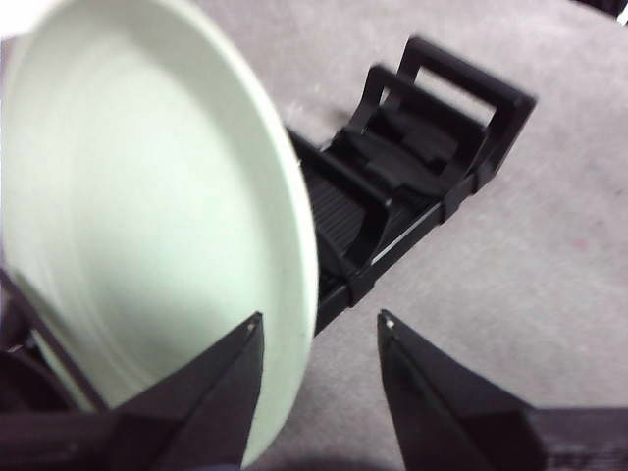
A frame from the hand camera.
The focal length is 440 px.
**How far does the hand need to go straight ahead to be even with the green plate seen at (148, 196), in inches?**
about 3.1 in

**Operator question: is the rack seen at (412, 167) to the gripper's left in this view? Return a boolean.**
false

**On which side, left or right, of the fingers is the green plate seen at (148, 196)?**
left

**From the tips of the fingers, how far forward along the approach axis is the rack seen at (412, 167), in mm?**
about 243 mm

